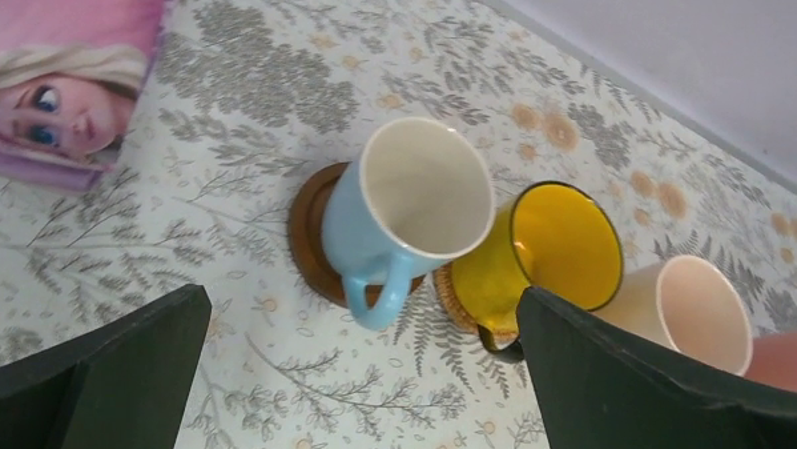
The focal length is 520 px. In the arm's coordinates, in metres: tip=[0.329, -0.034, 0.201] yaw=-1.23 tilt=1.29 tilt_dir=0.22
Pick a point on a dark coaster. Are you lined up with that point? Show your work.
Dark coaster: at (310, 203)
Spot straight below the gripper: (240, 374)
Error right in the picture ~ 0.034 m
Error up in the picture ~ 0.115 m
Picture right, in the arm's axes = (cos(yaw), sin(yaw)) = (cos(-1.23), sin(-1.23)) = (0.334, -0.942)
Picture up, in the arm's axes = (-sin(yaw), cos(yaw)) = (0.942, 0.334)
Move = error right * picture right + error up * picture up = 0.034 * (0.334, -0.942) + 0.115 * (0.942, 0.334) = (0.120, 0.006) m
Target = tip + move = (0.329, -0.034) + (0.120, 0.006) = (0.449, -0.028) m
Distance to move = sqrt(0.120**2 + 0.006**2) = 0.120 m
Lined up (within 0.02 m)? 0.120 >= 0.02, so no
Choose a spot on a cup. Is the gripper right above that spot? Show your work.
Cup: at (411, 205)
Spot straight below the gripper: (240, 374)
Error right in the picture ~ 0.095 m
Error up in the picture ~ 0.110 m
Picture right, in the arm's axes = (cos(yaw), sin(yaw)) = (cos(-1.23), sin(-1.23)) = (0.334, -0.942)
Picture up, in the arm's axes = (-sin(yaw), cos(yaw)) = (0.942, 0.334)
Move = error right * picture right + error up * picture up = 0.095 * (0.334, -0.942) + 0.110 * (0.942, 0.334) = (0.135, -0.053) m
Target = tip + move = (0.329, -0.034) + (0.135, -0.053) = (0.464, -0.087) m
Distance to move = sqrt(0.135**2 + (-0.053)**2) = 0.145 m
Lined up (within 0.02 m)? 0.145 >= 0.02, so no
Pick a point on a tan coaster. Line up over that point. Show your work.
Tan coaster: at (458, 313)
Spot straight below the gripper: (240, 374)
Error right in the picture ~ 0.150 m
Error up in the picture ~ 0.050 m
Picture right, in the arm's axes = (cos(yaw), sin(yaw)) = (cos(-1.23), sin(-1.23)) = (0.334, -0.942)
Picture up, in the arm's axes = (-sin(yaw), cos(yaw)) = (0.942, 0.334)
Move = error right * picture right + error up * picture up = 0.150 * (0.334, -0.942) + 0.050 * (0.942, 0.334) = (0.097, -0.125) m
Target = tip + move = (0.329, -0.034) + (0.097, -0.125) = (0.426, -0.159) m
Distance to move = sqrt(0.097**2 + (-0.125)**2) = 0.158 m
Lined up before the move (within 0.02 m)? 0.158 >= 0.02, so no
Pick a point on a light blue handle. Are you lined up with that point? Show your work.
Light blue handle: at (375, 319)
Spot straight below the gripper: (240, 374)
Error right in the picture ~ 0.051 m
Error up in the picture ~ 0.020 m
Picture right, in the arm's axes = (cos(yaw), sin(yaw)) = (cos(-1.23), sin(-1.23)) = (0.334, -0.942)
Picture up, in the arm's axes = (-sin(yaw), cos(yaw)) = (0.942, 0.334)
Move = error right * picture right + error up * picture up = 0.051 * (0.334, -0.942) + 0.020 * (0.942, 0.334) = (0.036, -0.041) m
Target = tip + move = (0.329, -0.034) + (0.036, -0.041) = (0.365, -0.075) m
Distance to move = sqrt(0.036**2 + (-0.041)**2) = 0.055 m
Lined up (within 0.02 m)? 0.055 >= 0.02, so no
